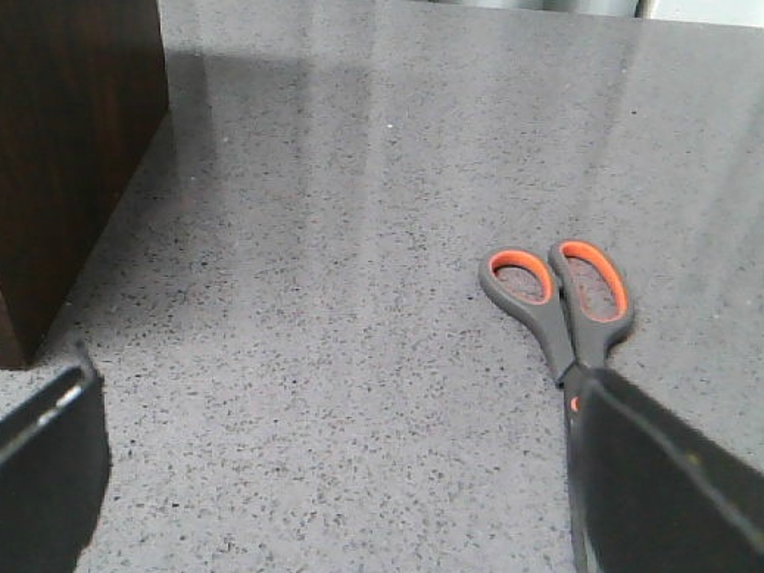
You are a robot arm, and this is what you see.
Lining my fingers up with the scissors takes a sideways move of 4 inches right.
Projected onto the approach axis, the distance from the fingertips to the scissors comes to 8 inches.
